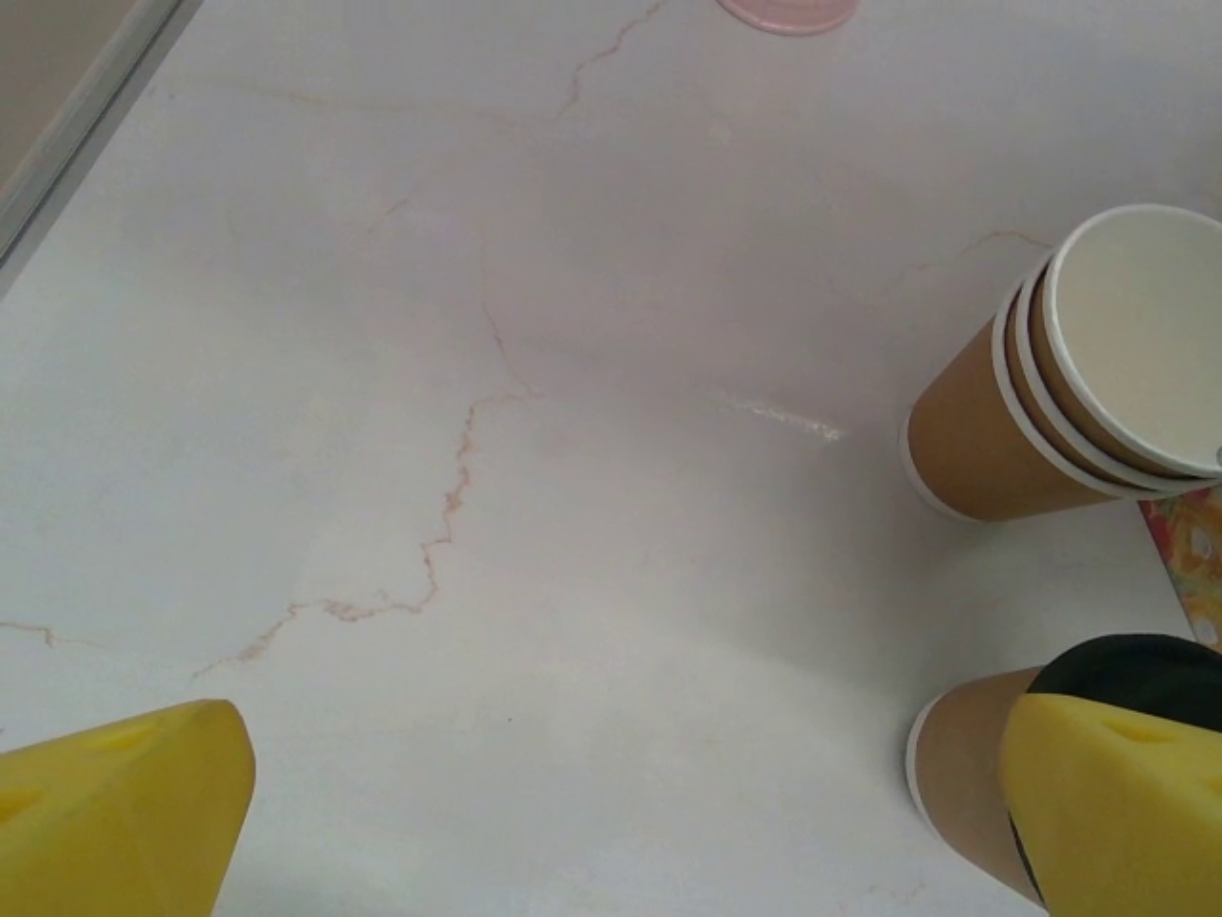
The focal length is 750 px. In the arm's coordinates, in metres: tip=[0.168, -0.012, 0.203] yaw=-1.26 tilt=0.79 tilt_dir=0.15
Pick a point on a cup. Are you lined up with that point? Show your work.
Cup: pixel (1127, 310)
Spot straight below the gripper: (547, 723)
Error right in the image ≈ 0.167 m
Error up in the image ≈ 0.115 m
Image right, in the arm's axes = (cos(yaw), sin(yaw)) = (cos(-1.26), sin(-1.26)) = (0.306, -0.952)
Image up, in the arm's axes = (-sin(yaw), cos(yaw)) = (0.952, 0.306)
Move = error right × image right + error up × image up = 0.167 × (0.306, -0.952) + 0.115 × (0.952, 0.306) = (0.161, -0.124) m
Goal = tip + move = (0.168, -0.012) + (0.161, -0.124) = (0.329, -0.136) m
Length of the move = √(0.161² + (-0.124)²) = 0.203 m
Lined up (within 0.02 m)? 0.203 ≥ 0.02, so no
